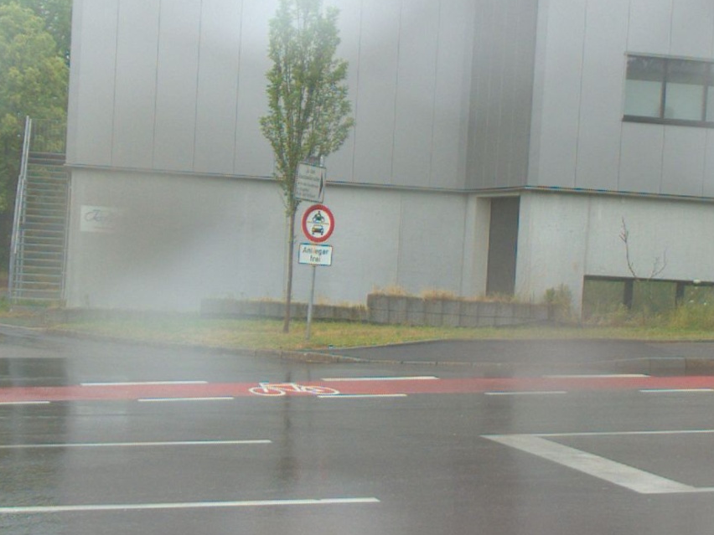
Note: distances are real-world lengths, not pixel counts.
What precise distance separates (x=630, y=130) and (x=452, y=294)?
17.5ft

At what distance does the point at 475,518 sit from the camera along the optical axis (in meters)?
8.51

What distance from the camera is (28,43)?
60.3 metres

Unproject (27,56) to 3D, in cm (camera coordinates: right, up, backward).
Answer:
(-1463, 891, -5985)

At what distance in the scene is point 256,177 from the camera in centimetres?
3367

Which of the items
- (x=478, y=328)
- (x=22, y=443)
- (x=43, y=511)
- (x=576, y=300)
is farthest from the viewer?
(x=576, y=300)

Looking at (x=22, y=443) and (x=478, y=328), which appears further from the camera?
(x=478, y=328)

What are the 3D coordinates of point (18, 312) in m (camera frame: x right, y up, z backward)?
(-8.43, -1.08, -33.39)

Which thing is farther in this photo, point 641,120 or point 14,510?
point 641,120

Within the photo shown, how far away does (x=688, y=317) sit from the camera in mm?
26483

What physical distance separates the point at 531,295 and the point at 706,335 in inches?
304

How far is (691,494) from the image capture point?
9562mm

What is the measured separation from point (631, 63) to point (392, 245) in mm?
7239

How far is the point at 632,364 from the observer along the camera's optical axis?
64.1 feet

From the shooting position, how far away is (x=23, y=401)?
14.4 meters

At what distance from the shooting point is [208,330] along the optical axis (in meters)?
25.2

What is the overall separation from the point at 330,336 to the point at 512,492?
1383cm

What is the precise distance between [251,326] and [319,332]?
2.20m

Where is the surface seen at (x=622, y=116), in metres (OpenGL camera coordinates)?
(5.85, 3.17, -30.15)

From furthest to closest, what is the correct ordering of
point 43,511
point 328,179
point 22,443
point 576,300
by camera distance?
point 328,179
point 576,300
point 22,443
point 43,511

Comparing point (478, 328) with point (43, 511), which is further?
point (478, 328)

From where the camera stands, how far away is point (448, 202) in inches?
1369

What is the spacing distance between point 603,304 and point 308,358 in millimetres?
10187
